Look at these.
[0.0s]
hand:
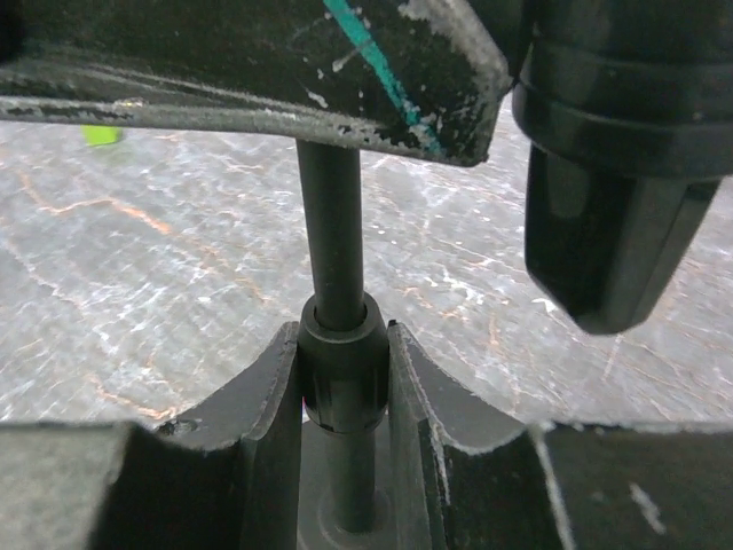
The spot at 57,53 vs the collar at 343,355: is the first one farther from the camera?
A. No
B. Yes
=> A. No
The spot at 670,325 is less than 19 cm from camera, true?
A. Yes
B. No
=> B. No
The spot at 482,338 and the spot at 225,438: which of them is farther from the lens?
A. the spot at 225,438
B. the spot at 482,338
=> B. the spot at 482,338
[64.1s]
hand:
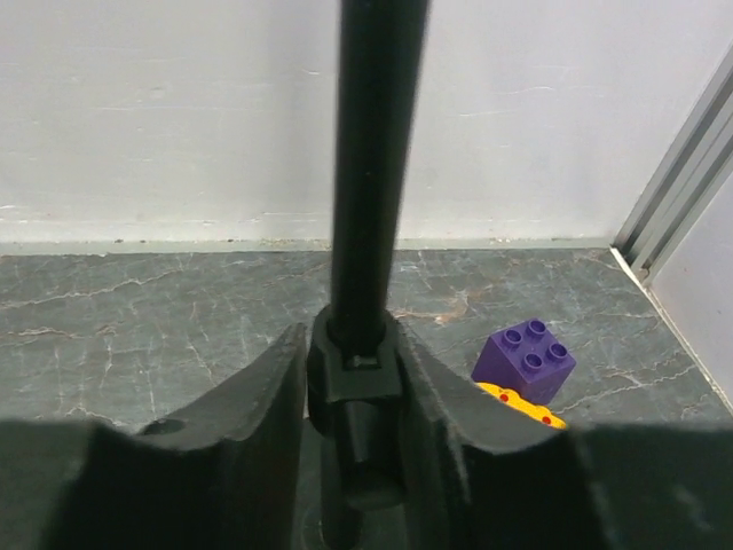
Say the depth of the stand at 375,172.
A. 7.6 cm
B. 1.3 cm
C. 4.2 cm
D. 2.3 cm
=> A. 7.6 cm
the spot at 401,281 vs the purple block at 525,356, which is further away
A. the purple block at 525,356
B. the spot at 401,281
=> B. the spot at 401,281
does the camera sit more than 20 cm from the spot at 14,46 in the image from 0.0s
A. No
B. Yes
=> A. No
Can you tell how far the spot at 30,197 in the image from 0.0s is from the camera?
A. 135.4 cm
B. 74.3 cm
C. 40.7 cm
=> C. 40.7 cm
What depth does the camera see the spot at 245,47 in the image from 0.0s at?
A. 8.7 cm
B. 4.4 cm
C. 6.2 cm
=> C. 6.2 cm
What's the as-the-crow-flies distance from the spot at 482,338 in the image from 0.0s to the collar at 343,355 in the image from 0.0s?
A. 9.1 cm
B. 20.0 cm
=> B. 20.0 cm
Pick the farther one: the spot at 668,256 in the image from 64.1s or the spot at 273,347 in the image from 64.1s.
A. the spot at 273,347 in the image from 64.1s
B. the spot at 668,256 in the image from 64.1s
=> B. the spot at 668,256 in the image from 64.1s
